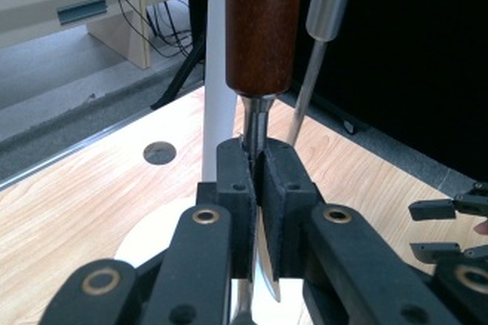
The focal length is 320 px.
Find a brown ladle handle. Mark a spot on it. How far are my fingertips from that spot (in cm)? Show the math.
Where the fingertips would meet: pixel (247, 168), depth ≈ 11.4 cm
Brown ladle handle: pixel (263, 28), depth ≈ 8.4 cm
Ahead = object depth − fingertip depth = 8.4 − 11.4 = -3.0 cm
Right of the fingertips ≈ 0.2 cm
Down from the fingertips ≈ -3.8 cm
Distance = √(ahead² + right² + down²) = √((-3.0)² + 0.2² + (-3.8)²) = 4.8 cm
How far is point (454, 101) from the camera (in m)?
0.993
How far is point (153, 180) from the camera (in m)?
0.450
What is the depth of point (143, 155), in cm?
48.2
